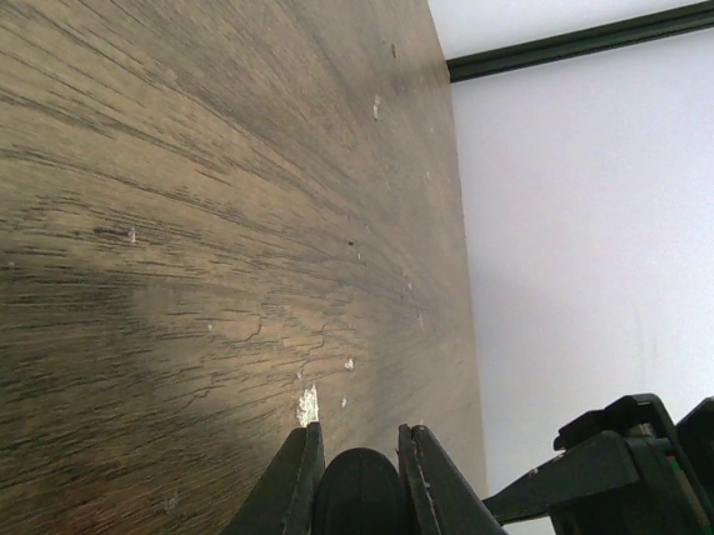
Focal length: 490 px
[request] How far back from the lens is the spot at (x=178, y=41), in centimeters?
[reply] Depth: 11.1 cm.
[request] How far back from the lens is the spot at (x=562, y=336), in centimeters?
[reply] Depth: 74.2 cm.
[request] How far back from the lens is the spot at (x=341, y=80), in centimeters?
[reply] Depth: 23.1 cm.
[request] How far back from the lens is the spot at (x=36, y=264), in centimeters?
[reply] Depth: 7.1 cm.
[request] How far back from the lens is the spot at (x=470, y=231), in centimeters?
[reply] Depth: 80.1 cm.
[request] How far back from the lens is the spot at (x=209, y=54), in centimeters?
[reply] Depth: 12.3 cm.
